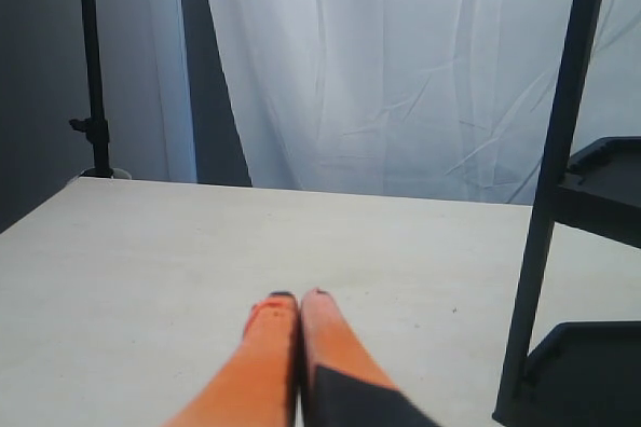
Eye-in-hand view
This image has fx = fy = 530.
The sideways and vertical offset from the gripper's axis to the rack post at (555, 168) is 5.8 in to the right and 1.0 in down.
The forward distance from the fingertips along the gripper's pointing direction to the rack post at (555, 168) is 7.5 in.
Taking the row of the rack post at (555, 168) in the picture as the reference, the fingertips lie below it.
